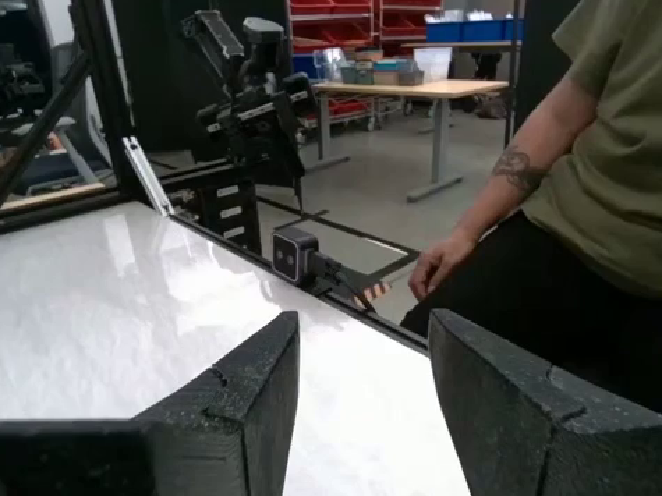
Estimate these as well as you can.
(1) How far is the spot at pixel (308, 276) from me, looking through this camera in centimeters?
Solution: 46.0 centimetres
(2) dist the spot at pixel (308, 276) to the spot at pixel (482, 408) in centimeters?
Solution: 38.6 centimetres
(3) Determine whether the spot at pixel (470, 340) or the spot at pixel (368, 473) is closer to the camera.
Solution: the spot at pixel (470, 340)
(4) Please tell me the depth of the spot at pixel (156, 55) as seen from the camera. Measure in centimeters.
Solution: 271.0 centimetres
